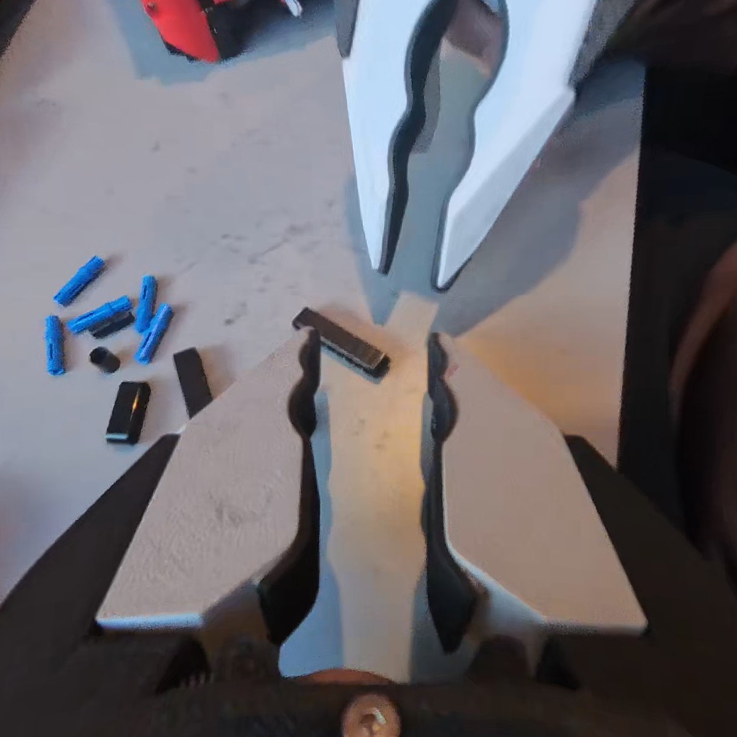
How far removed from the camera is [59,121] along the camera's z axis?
24.5cm

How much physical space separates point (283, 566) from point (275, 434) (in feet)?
0.097

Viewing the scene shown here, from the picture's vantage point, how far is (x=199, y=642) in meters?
0.062

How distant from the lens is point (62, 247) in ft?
0.696

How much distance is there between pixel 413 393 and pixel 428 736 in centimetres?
12.9

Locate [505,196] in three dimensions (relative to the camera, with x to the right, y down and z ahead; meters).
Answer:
(0.041, -0.050, 0.146)

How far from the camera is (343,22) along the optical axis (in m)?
0.152

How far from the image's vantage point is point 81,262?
0.208 meters

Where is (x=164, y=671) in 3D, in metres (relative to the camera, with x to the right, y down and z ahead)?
(-0.024, 0.036, 0.057)

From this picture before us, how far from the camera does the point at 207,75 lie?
0.826 ft

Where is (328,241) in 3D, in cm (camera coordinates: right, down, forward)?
(-1.6, -5.1, 20.4)

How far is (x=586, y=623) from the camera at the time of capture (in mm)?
62

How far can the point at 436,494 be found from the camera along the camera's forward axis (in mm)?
81

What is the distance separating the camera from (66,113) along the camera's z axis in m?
0.247
